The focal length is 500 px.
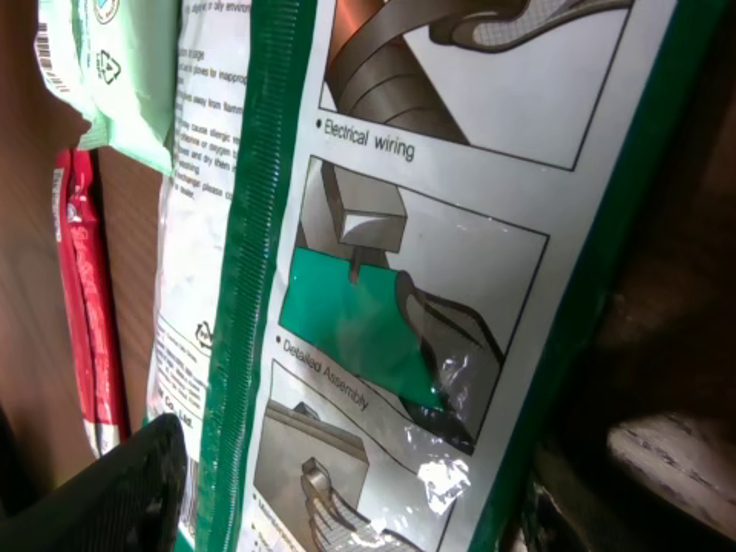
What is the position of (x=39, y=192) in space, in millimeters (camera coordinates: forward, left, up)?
(256, 176, 45)

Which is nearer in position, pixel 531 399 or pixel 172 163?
pixel 531 399

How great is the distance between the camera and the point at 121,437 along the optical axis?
222 millimetres

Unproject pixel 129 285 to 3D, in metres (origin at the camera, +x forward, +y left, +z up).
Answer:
(0.199, 0.098, -0.004)

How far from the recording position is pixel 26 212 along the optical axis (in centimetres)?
27.5

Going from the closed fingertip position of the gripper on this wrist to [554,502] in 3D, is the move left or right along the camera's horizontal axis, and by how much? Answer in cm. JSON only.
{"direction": "right", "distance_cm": 3.4}

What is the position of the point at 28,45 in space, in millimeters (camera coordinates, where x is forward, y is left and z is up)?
(235, 168, 114)

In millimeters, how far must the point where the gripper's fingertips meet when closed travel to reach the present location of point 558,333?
46

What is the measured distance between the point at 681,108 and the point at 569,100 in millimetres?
15

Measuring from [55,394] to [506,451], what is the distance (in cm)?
29.3

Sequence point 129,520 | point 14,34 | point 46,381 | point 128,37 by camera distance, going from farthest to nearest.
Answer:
point 46,381 → point 14,34 → point 128,37 → point 129,520

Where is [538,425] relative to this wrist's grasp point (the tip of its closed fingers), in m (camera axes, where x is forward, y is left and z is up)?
(-0.010, -0.034, 0.009)

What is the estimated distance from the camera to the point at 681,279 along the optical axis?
77 millimetres

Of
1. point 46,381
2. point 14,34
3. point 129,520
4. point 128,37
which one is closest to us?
point 129,520

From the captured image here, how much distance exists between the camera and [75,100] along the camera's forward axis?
0.156m

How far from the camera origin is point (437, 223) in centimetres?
8.7

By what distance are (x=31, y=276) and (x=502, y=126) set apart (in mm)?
303

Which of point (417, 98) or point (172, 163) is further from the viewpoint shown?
point (172, 163)

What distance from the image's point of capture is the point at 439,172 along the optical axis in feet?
0.283

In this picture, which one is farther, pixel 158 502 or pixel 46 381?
pixel 46 381

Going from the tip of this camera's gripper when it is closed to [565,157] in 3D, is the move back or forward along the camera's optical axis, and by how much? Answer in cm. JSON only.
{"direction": "back", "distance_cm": 1.9}

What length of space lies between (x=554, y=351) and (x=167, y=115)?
0.389 ft

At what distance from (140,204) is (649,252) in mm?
168

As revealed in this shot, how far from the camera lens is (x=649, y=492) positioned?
65 mm

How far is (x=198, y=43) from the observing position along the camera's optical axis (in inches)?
4.97

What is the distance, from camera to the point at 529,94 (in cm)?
7.7

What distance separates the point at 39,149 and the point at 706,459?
29.4 centimetres
